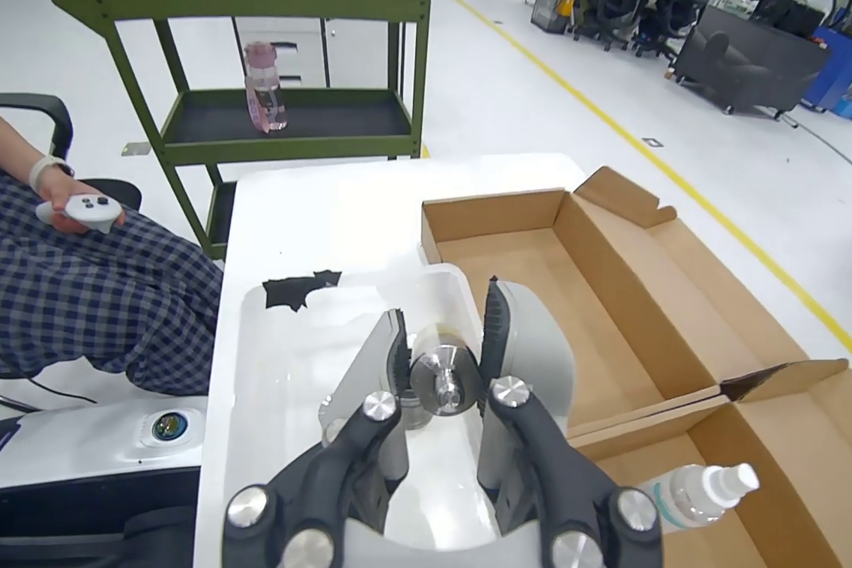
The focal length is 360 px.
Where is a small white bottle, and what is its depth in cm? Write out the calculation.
Pixel: (692, 497)
Edges: (689, 465), (714, 522)
Apparent span = sqrt((714 - 689)^2 + (522 - 465)^2) = 62 px
Physical span: about 3.8 cm
Distance = focal length * physical span / apparent span = 360 * 3.8 / 62 = 22.1 cm
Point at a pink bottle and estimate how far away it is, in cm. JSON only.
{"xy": [262, 79], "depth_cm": 95.4}
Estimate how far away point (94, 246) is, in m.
0.526
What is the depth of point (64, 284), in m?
0.455
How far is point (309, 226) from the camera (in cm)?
50.6
